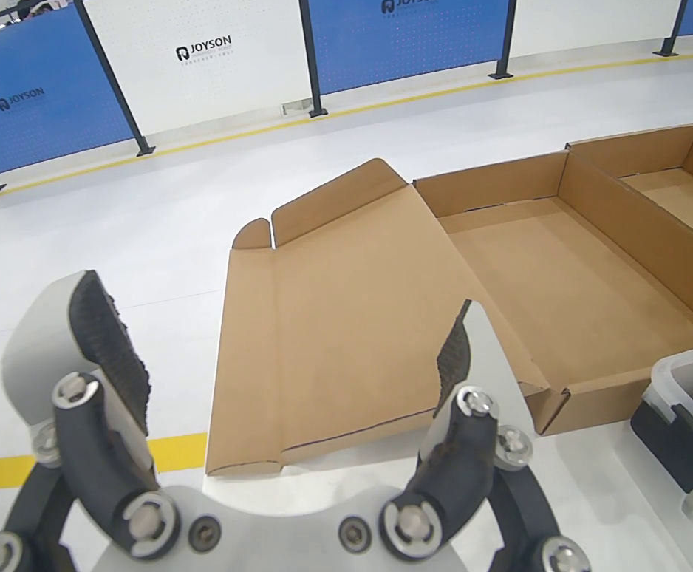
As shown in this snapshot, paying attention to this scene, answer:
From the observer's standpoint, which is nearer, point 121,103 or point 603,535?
point 603,535

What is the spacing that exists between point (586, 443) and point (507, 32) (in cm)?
326.1

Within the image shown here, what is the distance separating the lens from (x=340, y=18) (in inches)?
94.13

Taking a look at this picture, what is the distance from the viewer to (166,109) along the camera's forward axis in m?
2.558

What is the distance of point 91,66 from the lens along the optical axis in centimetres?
223.5

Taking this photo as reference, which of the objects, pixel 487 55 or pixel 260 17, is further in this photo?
pixel 487 55

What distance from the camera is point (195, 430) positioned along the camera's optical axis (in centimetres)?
97.3

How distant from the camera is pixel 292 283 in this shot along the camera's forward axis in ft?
1.431

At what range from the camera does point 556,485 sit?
10.81 inches

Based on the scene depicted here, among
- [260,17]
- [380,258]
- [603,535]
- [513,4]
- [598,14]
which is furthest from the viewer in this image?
[598,14]

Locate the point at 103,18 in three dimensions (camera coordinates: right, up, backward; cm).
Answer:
(-165.8, 187.1, -209.8)

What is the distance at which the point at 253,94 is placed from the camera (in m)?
2.670

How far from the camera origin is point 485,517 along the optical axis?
0.827ft

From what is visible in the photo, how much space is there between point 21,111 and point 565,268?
11.666ft

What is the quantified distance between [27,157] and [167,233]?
2008 mm

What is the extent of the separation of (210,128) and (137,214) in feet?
3.967

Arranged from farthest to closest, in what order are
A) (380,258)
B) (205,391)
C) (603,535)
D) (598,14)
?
(598,14) → (205,391) → (380,258) → (603,535)

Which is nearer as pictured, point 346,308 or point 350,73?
point 346,308

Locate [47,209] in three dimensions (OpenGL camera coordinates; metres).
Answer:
(-2.041, 0.532, -2.078)

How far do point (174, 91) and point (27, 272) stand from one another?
5.700 ft

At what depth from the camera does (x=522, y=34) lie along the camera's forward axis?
2.769 metres

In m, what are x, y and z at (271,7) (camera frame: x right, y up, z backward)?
(-0.491, 1.888, -2.276)

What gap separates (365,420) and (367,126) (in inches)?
97.48
